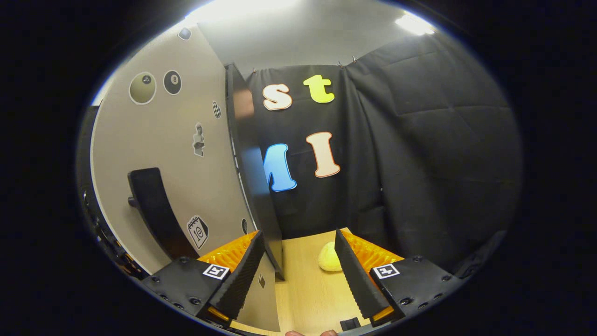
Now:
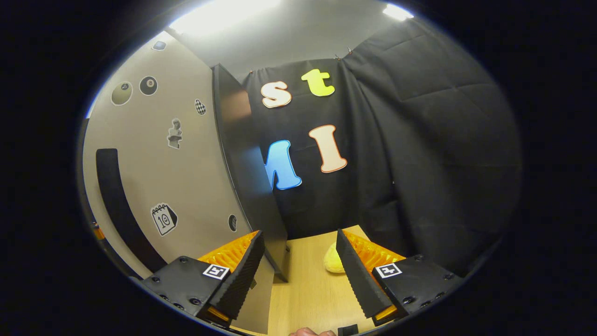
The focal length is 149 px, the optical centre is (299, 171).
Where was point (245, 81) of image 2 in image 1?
[248, 81]
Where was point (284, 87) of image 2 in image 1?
[286, 91]
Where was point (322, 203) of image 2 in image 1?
[313, 205]
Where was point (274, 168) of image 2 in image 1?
[271, 170]
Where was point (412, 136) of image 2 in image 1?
[404, 149]
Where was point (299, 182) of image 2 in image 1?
[294, 185]
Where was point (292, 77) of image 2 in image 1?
[294, 81]
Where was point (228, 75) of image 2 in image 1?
[238, 75]
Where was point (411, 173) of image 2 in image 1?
[399, 182]
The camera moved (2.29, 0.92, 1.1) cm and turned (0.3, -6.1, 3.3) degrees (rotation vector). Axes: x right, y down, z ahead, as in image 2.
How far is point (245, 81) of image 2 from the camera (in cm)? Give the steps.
In image 1: (248, 81)
Lens distortion: too large to triangulate
Depth by eye ≈ 28.0 cm
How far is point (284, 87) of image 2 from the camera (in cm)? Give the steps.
In image 1: (286, 91)
Lens distortion: too large to triangulate
Depth by eye ≈ 28.9 cm
